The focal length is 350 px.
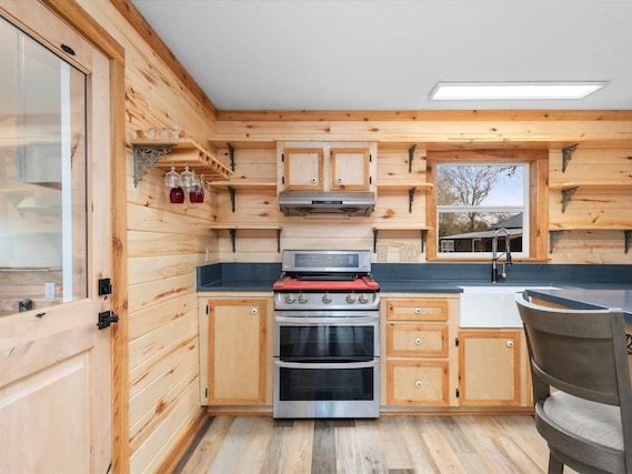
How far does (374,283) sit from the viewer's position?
2.63 m

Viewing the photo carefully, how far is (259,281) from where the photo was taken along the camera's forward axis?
3.12 m

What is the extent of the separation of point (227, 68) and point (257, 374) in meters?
2.13

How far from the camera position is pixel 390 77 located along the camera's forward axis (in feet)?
7.95

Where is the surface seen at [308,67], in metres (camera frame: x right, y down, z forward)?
(-0.05, -1.11, 2.31)

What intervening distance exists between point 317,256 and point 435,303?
1.00m

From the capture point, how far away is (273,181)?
315 cm

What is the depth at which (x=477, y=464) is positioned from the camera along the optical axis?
79.3 inches

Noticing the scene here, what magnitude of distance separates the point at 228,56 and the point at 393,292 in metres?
1.92

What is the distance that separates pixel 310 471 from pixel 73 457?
1171 mm

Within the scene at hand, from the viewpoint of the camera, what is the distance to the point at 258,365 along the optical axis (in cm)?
261

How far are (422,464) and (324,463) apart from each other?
56cm

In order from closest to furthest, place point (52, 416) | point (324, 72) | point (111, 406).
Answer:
point (52, 416) → point (111, 406) → point (324, 72)

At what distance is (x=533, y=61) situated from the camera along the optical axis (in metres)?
2.16

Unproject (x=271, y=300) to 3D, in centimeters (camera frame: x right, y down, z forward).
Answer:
(-32, 47, 263)

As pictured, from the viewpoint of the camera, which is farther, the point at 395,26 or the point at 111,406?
the point at 395,26

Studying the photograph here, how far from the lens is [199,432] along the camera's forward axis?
2436 mm

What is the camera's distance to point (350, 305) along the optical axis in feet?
8.23

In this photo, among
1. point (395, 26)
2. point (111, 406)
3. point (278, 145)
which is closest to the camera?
point (111, 406)

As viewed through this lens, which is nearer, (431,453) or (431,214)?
(431,453)

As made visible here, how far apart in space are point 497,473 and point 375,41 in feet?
8.23

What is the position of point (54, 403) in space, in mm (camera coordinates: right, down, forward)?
(-909, 581, 1276)

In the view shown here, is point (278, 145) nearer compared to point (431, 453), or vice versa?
point (431, 453)
